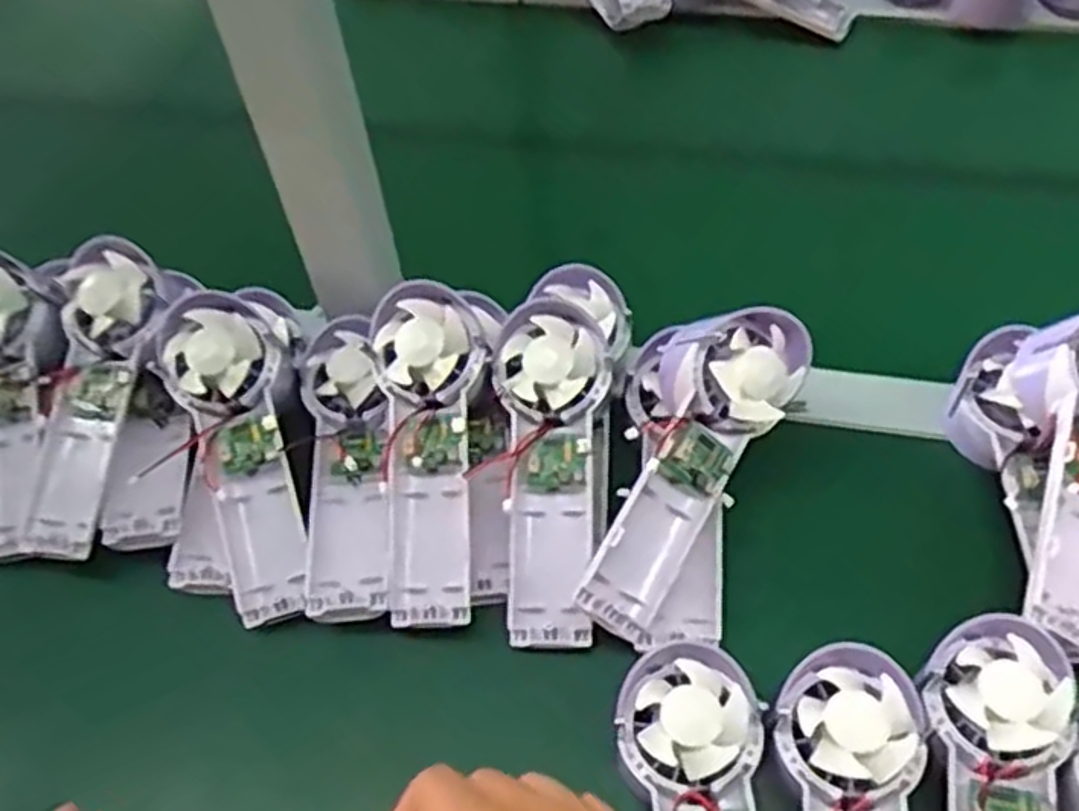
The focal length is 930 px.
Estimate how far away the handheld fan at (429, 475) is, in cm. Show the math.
Edges: (424, 280), (448, 629)
Real span ~ 18.4 cm
Span in the image = sqrt((448 - 424)**2 + (629 - 280)**2) = 350 px
Depth = focal length * real span / span in the image = 930 * 18.4 / 350 = 48.9 cm
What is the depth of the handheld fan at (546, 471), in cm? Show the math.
Edges: (552, 296), (552, 648)
Real span ~ 18.3 cm
Span in the image = 648 - 296 = 352 px
Depth = focal length * real span / span in the image = 930 * 18.3 / 352 = 48.3 cm
